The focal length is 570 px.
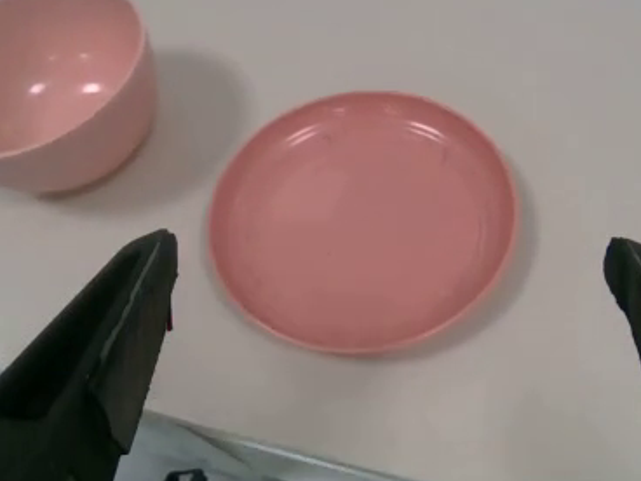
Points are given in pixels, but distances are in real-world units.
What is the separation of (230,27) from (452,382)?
0.345m

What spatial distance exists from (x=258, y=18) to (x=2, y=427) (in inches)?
18.19

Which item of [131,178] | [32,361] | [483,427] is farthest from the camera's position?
[131,178]

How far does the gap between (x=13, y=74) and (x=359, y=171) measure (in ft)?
0.817

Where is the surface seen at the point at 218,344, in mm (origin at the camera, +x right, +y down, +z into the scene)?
(-59, 61, 333)

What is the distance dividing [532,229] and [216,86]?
0.260 meters

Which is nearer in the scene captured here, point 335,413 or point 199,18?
point 335,413

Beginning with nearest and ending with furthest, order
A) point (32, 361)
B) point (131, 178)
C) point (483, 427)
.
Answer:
point (32, 361) < point (483, 427) < point (131, 178)

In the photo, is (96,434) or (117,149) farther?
(117,149)

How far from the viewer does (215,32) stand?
19.10 inches

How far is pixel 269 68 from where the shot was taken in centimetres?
45.2

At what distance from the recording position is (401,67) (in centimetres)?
43.7

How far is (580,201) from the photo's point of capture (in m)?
0.354

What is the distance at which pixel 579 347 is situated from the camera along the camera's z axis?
0.304m

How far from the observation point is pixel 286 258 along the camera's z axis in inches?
14.06

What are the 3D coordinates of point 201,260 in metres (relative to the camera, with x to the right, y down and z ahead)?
(-0.075, 0.013, 0.365)

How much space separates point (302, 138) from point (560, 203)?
0.174 meters

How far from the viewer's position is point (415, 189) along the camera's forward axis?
14.35 inches

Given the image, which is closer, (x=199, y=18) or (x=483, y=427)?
(x=483, y=427)

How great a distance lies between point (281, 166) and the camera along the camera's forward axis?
386 millimetres

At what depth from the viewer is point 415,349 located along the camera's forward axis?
1.038 ft

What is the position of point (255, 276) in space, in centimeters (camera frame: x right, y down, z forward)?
(-3.9, 2.2, 34.6)

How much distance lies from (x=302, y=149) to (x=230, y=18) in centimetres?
17.5
